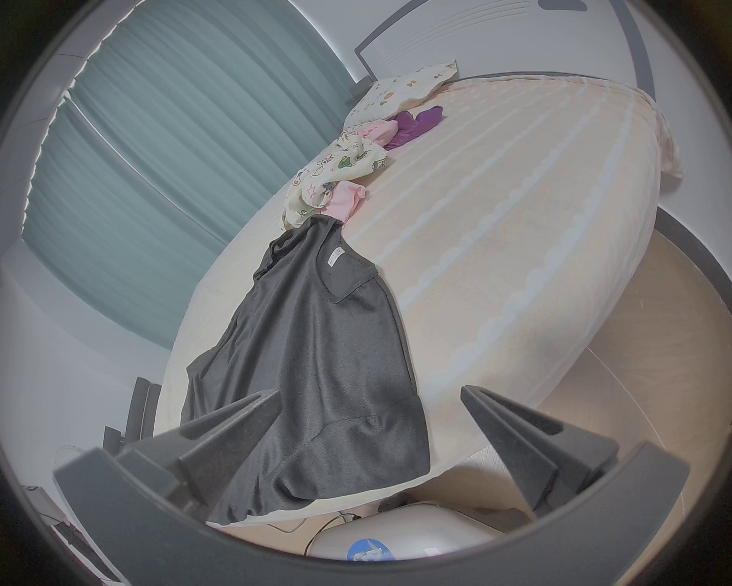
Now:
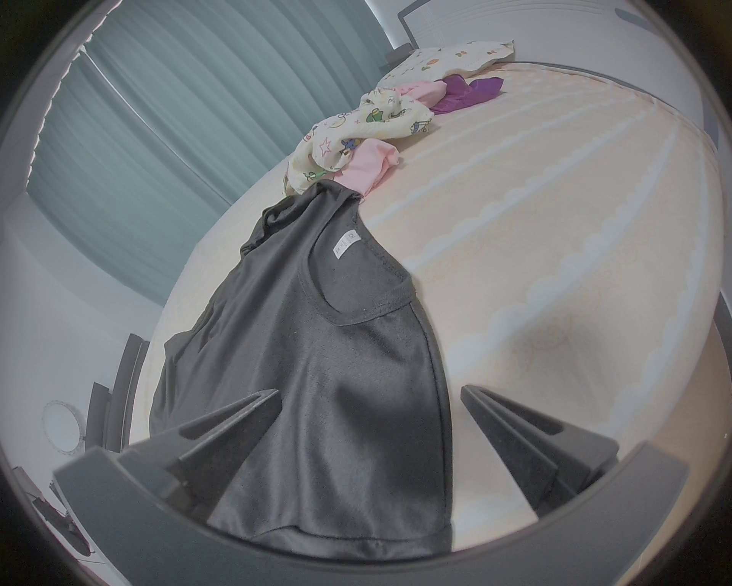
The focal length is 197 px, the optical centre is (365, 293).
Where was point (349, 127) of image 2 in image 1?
[327, 175]
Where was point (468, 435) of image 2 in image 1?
[416, 339]
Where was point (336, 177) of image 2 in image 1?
[323, 212]
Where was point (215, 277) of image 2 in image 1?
[230, 304]
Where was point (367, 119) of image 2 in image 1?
[339, 166]
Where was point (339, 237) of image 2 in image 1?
[331, 252]
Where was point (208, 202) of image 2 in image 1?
[203, 244]
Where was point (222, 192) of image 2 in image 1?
[217, 233]
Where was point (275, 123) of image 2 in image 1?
[259, 165]
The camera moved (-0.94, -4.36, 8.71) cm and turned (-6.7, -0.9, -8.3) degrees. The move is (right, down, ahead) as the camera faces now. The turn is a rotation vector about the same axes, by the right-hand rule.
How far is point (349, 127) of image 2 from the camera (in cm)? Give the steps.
In image 1: (327, 175)
Lens distortion: too large to triangulate
Depth ≈ 21.7 cm
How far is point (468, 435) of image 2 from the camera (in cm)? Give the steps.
In image 1: (416, 339)
Lens distortion: too large to triangulate
Depth ≈ 7.6 cm
